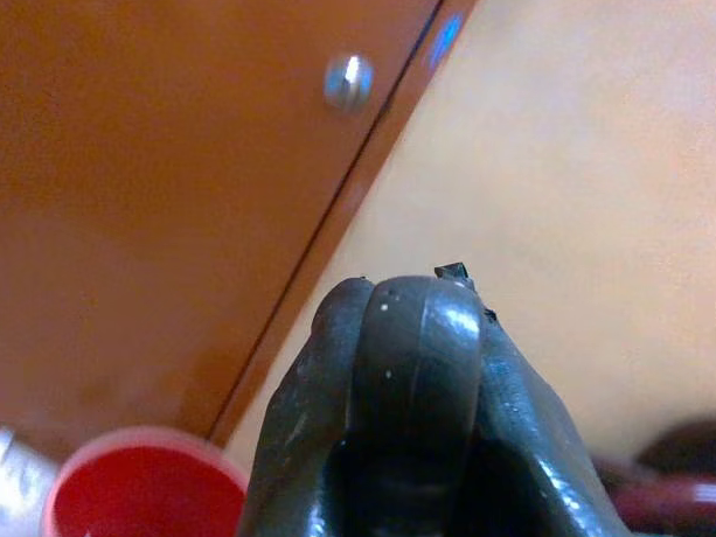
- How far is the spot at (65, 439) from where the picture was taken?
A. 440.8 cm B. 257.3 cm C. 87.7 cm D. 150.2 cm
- C
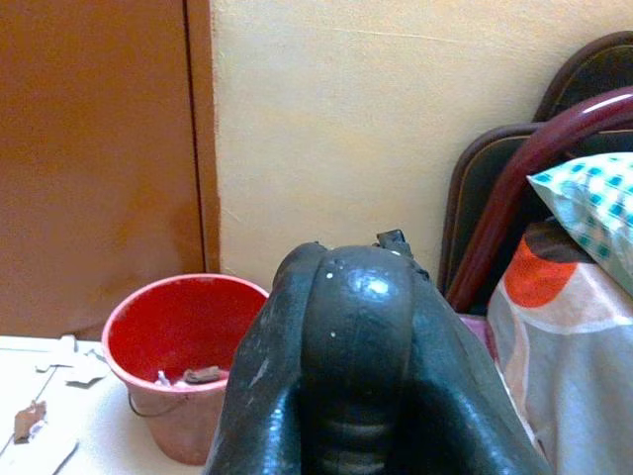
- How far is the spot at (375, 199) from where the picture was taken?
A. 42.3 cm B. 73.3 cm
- B
